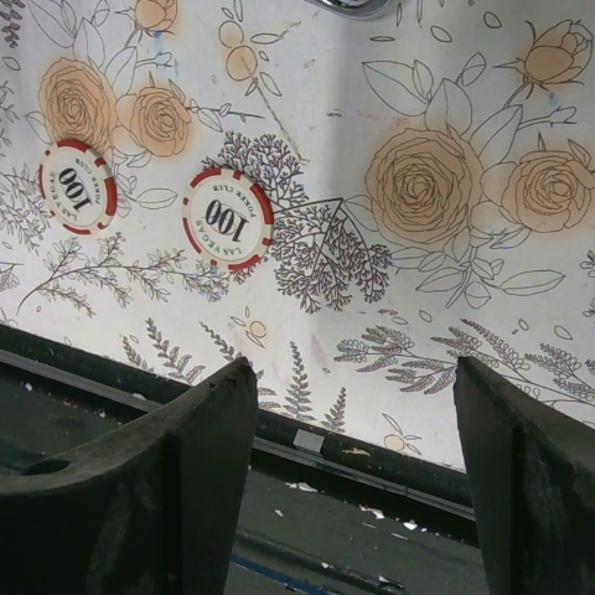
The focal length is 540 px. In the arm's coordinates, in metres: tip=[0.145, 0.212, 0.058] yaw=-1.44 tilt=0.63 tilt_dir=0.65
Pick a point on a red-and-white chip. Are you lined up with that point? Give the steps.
Red-and-white chip: pixel (77, 185)
Going straight down, the gripper lands at: (408, 306)
Offset right in the picture ≈ -0.148 m
Offset up in the picture ≈ 0.041 m
Picture right, in the arm's axes = (cos(yaw), sin(yaw)) = (cos(-1.44), sin(-1.44)) = (0.130, -0.991)
Picture up, in the arm's axes = (-sin(yaw), cos(yaw)) = (0.991, 0.130)
Move = offset right × picture right + offset up × picture up = -0.148 × (0.130, -0.991) + 0.041 × (0.991, 0.130) = (0.021, 0.152) m
Target = tip + move = (0.145, 0.212) + (0.021, 0.152) = (0.166, 0.364) m
Distance to move = √(0.021² + 0.152²) = 0.153 m
Lined up (within 0.02 m)? 0.153 ≥ 0.02, so no
